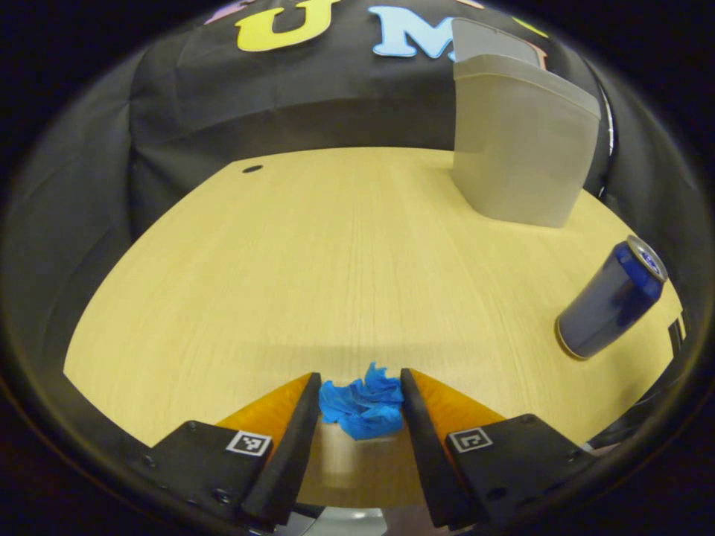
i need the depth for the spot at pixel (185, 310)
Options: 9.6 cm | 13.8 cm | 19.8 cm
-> 19.8 cm
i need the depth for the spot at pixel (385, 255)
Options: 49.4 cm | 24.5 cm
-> 24.5 cm
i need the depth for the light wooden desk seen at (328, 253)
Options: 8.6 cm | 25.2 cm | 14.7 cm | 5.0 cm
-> 25.2 cm
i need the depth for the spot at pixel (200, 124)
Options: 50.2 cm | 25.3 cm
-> 50.2 cm
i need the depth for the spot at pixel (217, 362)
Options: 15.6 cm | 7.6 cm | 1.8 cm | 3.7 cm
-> 15.6 cm
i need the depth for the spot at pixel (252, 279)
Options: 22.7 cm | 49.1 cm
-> 22.7 cm
